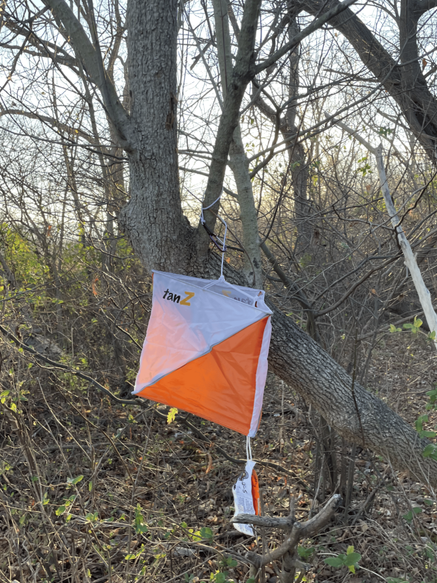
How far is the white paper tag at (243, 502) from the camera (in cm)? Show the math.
Opposite edges: (248, 459), (248, 535)
True span: about 34.5 cm
Span in pixels = 535 - 459 = 76 px
Focal length: about 480 px
Distance from the camera = focal length * true span / span in pixels = 480 * 34.5 / 76 = 217.9 cm
